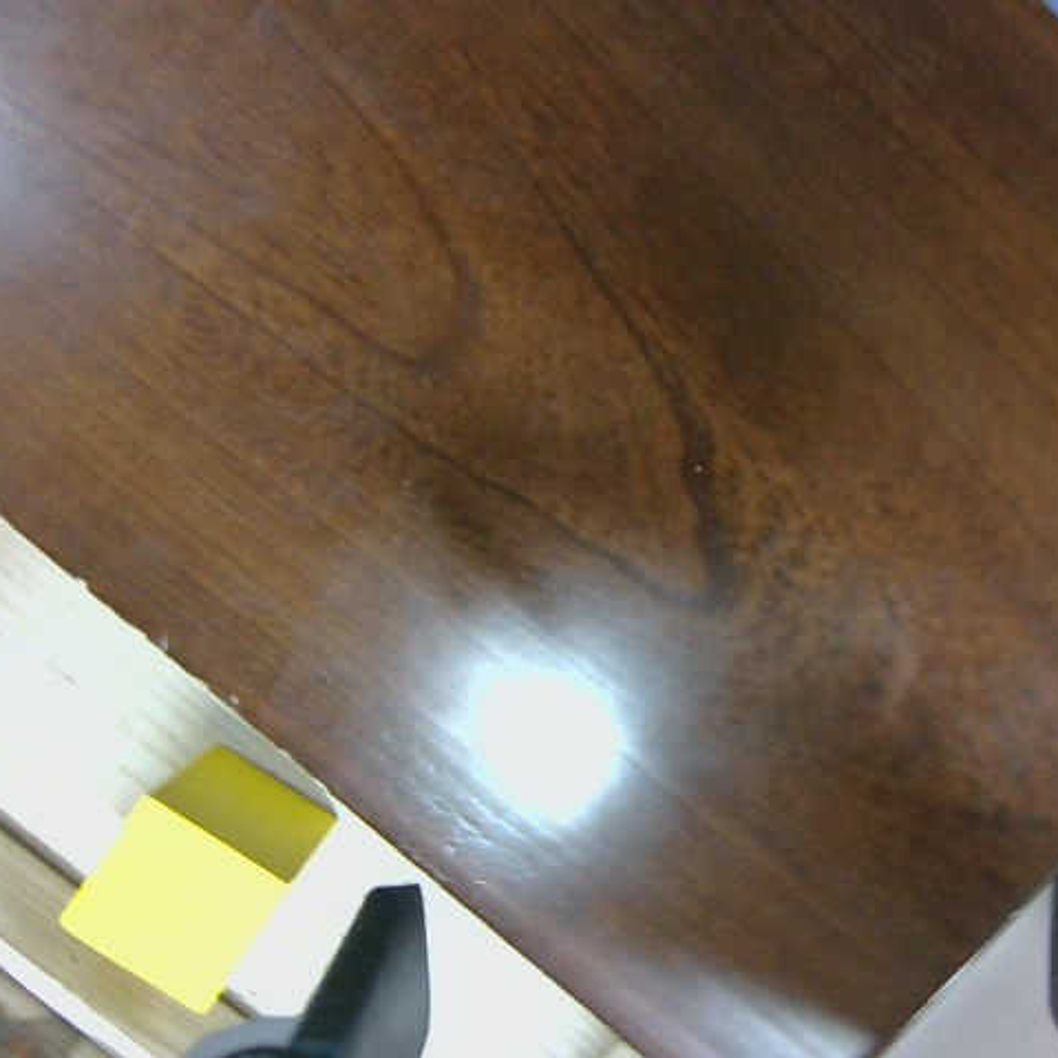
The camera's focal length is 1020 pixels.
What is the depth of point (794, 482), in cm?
25.4
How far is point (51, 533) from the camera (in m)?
0.25
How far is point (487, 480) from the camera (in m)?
0.25
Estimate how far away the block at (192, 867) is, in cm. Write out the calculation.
True size ≈ 4.8 cm
Edges: (127, 824), (266, 917)
Size in the image = sqrt((266 - 127)^2 + (917 - 824)^2) = 167 px
Depth = focal length * true size / size in the image = 1020 * 4.8 / 167 = 29.3 cm
